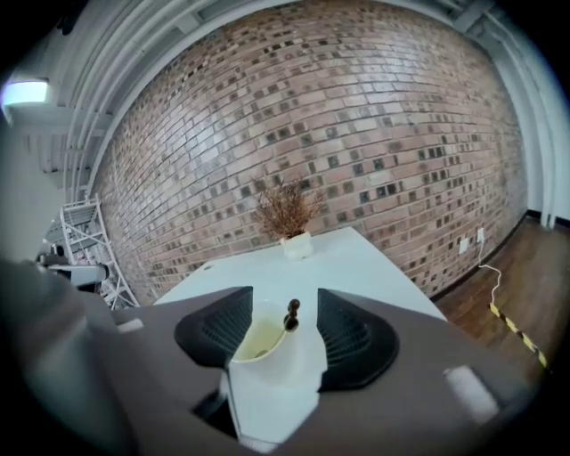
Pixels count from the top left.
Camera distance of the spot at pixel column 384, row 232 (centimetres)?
Roughly 53.4 cm
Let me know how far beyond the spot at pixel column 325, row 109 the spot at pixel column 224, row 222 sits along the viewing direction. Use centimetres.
Roughly 19.7 cm
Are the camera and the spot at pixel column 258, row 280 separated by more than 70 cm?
No
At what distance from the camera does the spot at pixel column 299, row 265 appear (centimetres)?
Roughly 39.3 cm
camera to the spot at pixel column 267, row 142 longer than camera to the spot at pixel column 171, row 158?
No
